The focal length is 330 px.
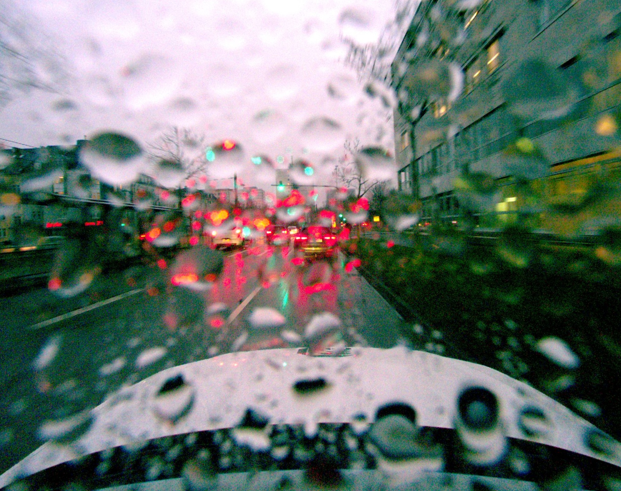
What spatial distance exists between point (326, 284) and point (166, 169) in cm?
1552

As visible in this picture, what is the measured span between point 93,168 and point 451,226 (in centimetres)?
6799

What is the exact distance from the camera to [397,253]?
12.4 metres

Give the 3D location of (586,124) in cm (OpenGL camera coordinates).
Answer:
(956, 412, -1090)

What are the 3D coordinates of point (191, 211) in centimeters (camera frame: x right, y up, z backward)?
(-850, 247, -2383)

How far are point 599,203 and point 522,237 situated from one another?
3.95 metres

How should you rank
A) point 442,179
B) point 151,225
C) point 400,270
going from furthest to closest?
point 442,179, point 151,225, point 400,270

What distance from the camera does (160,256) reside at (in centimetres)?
1670

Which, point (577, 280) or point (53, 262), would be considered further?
point (53, 262)

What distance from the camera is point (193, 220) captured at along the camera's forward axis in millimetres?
23970

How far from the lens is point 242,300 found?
6.98m

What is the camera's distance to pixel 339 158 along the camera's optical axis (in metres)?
22.4

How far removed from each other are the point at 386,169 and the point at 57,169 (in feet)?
222

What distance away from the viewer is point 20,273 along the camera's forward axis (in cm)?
959

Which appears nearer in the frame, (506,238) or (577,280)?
(577,280)

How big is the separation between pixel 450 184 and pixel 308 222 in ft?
45.6

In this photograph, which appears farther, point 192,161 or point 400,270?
point 192,161

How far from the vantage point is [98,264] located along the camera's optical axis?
13343mm

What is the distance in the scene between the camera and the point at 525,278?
573cm

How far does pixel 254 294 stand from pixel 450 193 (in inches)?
793

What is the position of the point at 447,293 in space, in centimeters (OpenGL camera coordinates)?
(243, -82, -585)

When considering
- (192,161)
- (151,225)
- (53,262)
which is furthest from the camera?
(192,161)

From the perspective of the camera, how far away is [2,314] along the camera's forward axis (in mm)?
6364
